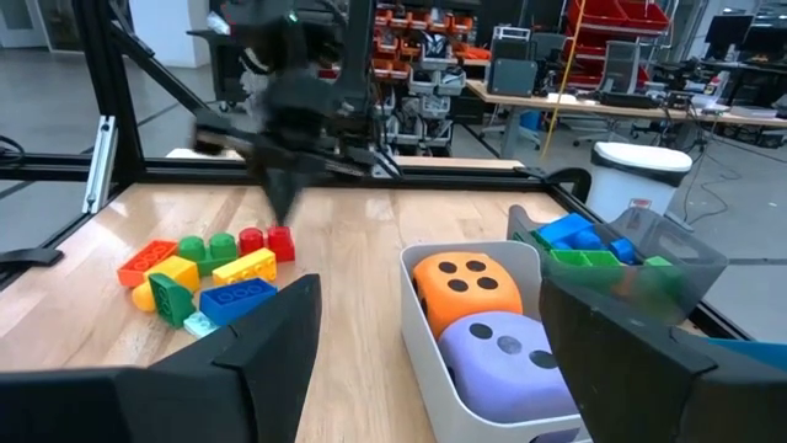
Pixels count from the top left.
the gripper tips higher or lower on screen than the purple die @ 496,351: higher
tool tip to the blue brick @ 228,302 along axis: 218 mm
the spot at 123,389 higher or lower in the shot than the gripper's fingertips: lower
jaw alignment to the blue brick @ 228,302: 165 mm to the left / 139 mm down
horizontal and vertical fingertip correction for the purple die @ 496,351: 55 mm to the right / 113 mm down
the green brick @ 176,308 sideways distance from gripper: 213 mm to the left
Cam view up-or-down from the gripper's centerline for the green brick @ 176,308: down
